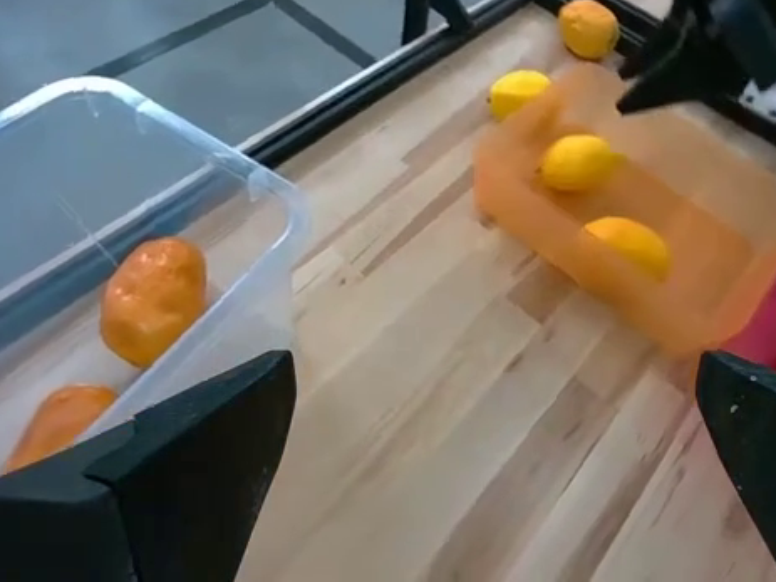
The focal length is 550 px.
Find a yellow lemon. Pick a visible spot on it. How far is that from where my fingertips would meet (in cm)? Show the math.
Where the fingertips would meet: pixel (503, 379), depth ≈ 11.0 cm
Yellow lemon: pixel (622, 232), depth ≈ 44.5 cm
Forward = object depth - fingertip depth = 44.5 - 11.0 = 33.5 cm
Right of the fingertips ≈ 12.9 cm
Down from the fingertips ≈ -6.2 cm
Distance = sqrt(forward^2 + right^2 + down^2) = sqrt(33.5^2 + 12.9^2 + (-6.2)^2) = 36.4 cm
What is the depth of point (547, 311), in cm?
45.8
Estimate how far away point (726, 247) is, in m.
0.521
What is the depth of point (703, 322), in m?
0.401
